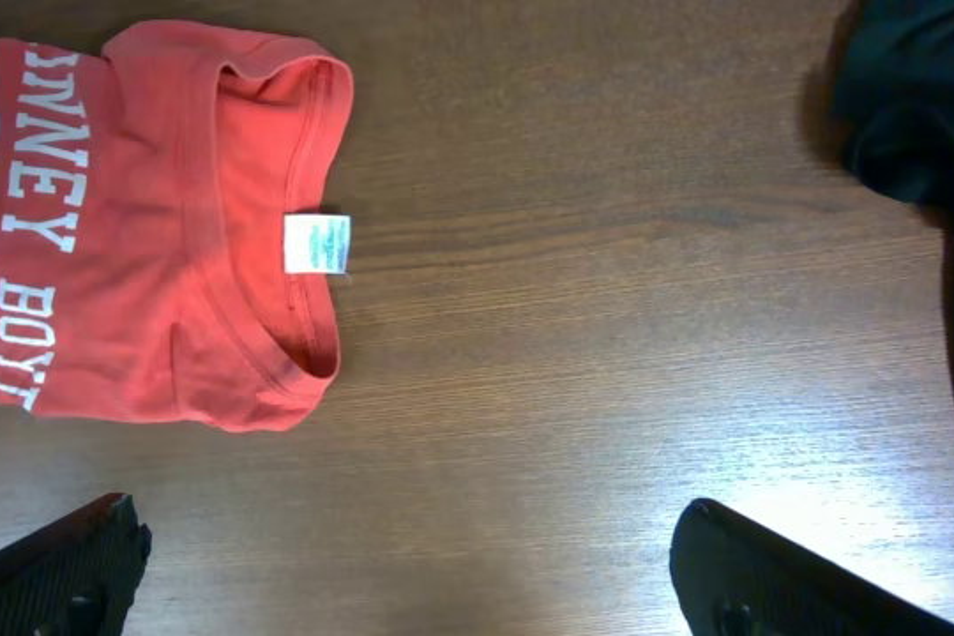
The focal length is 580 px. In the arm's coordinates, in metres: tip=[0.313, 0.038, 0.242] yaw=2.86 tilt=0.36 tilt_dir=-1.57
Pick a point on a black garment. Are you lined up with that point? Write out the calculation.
Black garment: at (908, 73)
Spot straight below the gripper: (452, 339)
Gap right in the image ≈ 0.230 m
Gap up in the image ≈ 0.143 m
Image right, in the arm's axes = (cos(yaw), sin(yaw)) = (cos(2.86), sin(2.86)) = (-0.961, 0.278)
Image up, in the arm's axes = (-sin(yaw), cos(yaw)) = (-0.278, -0.961)
Move = gap right * image right + gap up * image up = 0.230 * (-0.961, 0.278) + 0.143 * (-0.278, -0.961) = (-0.261, -0.073) m
New position = tip + move = (0.313, 0.038) + (-0.261, -0.073) = (0.052, -0.035) m
Length of the move = sqrt((-0.261)^2 + (-0.073)^2) = 0.271 m
Lined up (within 0.02 m)? 0.271 >= 0.02, so no
